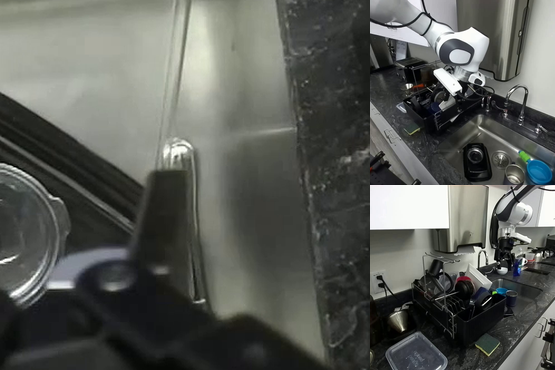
**Question:** How far is the spot at <38, 360> from where the picture was taken?
**Answer:** about 0.115 metres

**Question:** Compare the steel sink at <51, 20> with the spot at <302, 137>: which one is closer to the camera?
**Answer:** the spot at <302, 137>

**Question:** Any idea how far the spot at <38, 360> is from the steel sink at <51, 20>?
**Answer:** about 0.416 metres

**Question:** Please compute the straight-line distance between the spot at <64, 260> and the spot at <302, 137>.
**Answer:** about 0.171 metres

**Question:** Estimate depth: the spot at <69, 31>.
**Answer:** about 0.511 metres

**Question:** Say the depth of the spot at <191, 40>.
**Answer:** about 0.521 metres

